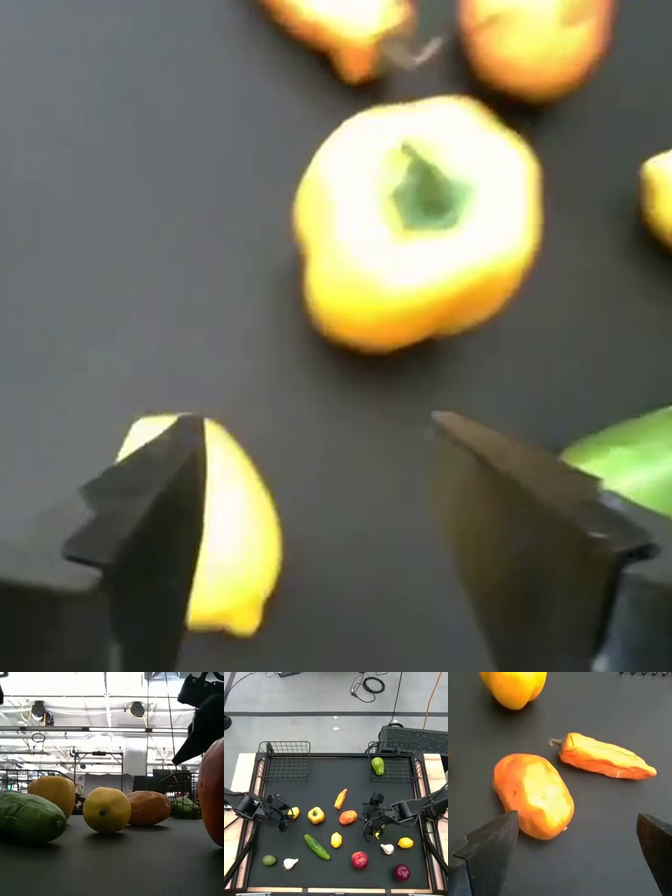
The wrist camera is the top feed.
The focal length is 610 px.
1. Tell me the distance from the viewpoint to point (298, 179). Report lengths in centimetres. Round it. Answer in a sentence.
The z-distance from the camera to point (298, 179) is 27 centimetres.
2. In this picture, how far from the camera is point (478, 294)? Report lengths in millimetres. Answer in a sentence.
The camera is separated from point (478, 294) by 199 millimetres.
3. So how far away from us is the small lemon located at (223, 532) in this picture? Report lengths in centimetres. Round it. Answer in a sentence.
The camera is separated from the small lemon located at (223, 532) by 17 centimetres.
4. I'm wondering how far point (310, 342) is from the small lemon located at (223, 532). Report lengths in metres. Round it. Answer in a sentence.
A straight line from the small lemon located at (223, 532) to point (310, 342) would be 0.10 metres long.
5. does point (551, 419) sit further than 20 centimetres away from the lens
Yes.
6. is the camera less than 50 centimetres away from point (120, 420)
Yes.
